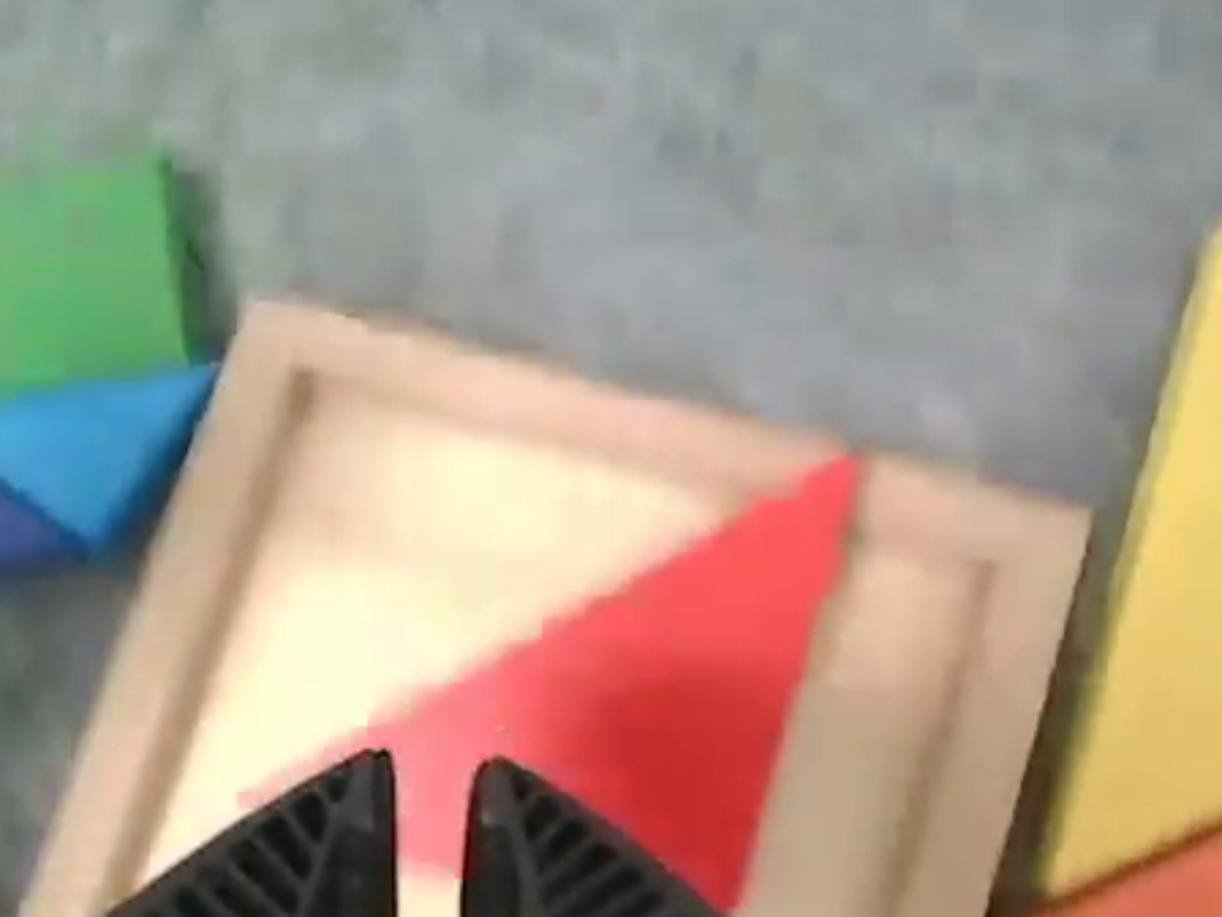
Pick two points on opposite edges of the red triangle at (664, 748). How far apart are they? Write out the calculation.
Real span: about 4.2 cm
Opposite edges: (586, 608), (742, 886)
Apparent span = sqrt((742 - 586)^2 + (886 - 608)^2) = 319 px
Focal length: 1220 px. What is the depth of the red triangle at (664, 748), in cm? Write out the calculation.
Depth = focal length * real span / apparent span = 1220 * 4.2 / 319 = 16.1 cm
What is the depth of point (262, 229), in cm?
19.2
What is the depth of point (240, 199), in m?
0.193
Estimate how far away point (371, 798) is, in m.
0.114
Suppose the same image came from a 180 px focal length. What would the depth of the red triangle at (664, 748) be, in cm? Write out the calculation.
Depth = focal length * real span / apparent span = 180 * 4.2 / 319 = 2.4 cm
